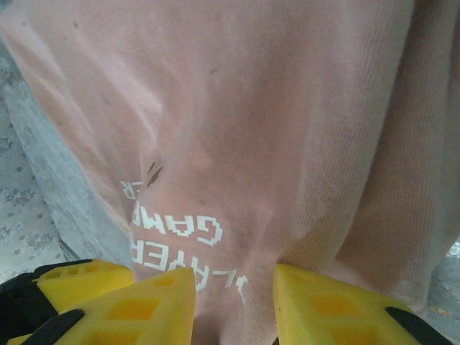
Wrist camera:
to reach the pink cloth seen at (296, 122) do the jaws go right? Yes.
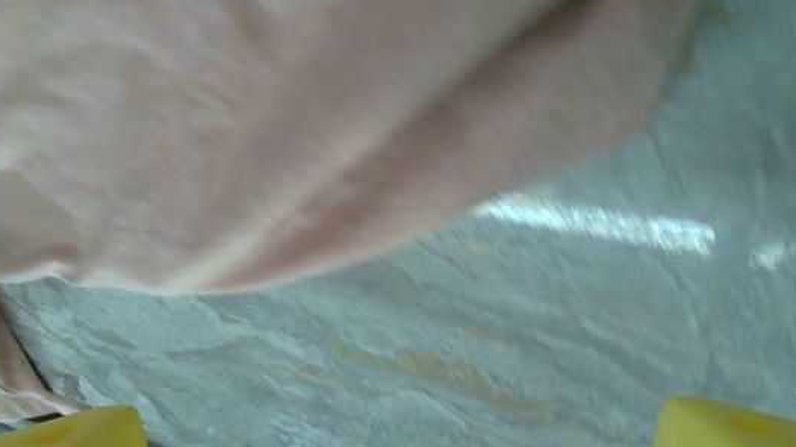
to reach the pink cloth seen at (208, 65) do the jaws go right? No.
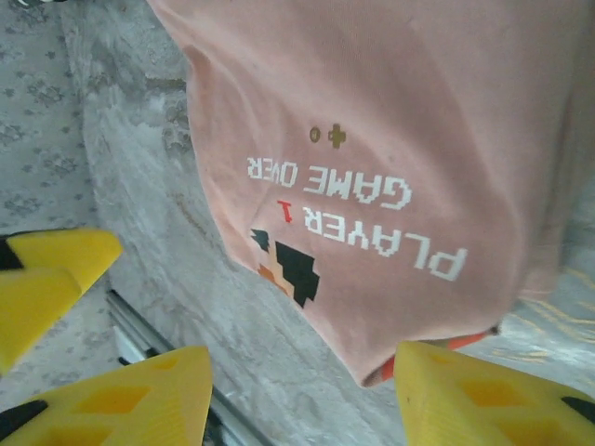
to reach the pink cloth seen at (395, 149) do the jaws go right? Yes.
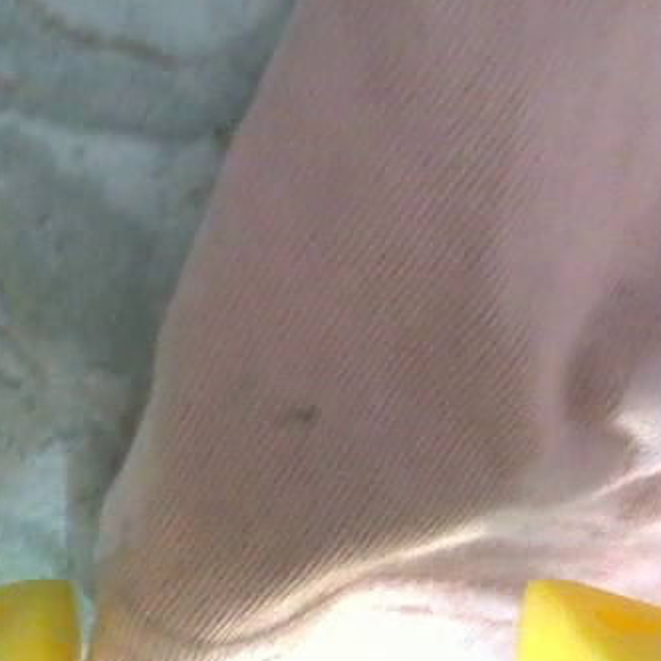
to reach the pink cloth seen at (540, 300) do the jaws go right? Yes.
